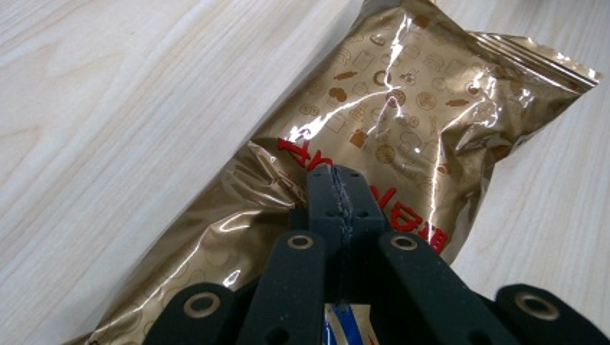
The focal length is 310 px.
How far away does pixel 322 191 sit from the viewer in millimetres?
88

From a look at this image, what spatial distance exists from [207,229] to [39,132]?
0.079 m

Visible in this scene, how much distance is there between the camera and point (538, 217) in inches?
5.43

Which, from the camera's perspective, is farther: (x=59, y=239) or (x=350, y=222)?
(x=59, y=239)

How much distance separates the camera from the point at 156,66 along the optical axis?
130 millimetres

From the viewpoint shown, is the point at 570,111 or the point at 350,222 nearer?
the point at 350,222

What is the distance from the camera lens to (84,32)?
13.0 centimetres

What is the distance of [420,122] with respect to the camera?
0.357 ft

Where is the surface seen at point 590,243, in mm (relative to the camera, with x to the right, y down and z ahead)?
(127, 32, 138)

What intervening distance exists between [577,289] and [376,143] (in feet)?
0.362

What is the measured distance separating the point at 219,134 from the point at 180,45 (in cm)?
4.6

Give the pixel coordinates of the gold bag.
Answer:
(373,135)

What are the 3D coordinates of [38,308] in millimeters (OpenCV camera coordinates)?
(-84, 43, 98)

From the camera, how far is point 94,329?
0.094 meters

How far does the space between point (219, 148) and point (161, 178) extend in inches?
0.95

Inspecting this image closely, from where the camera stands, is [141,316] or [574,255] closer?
[141,316]

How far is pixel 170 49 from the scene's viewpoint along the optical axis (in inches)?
5.27

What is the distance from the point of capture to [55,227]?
0.106 meters
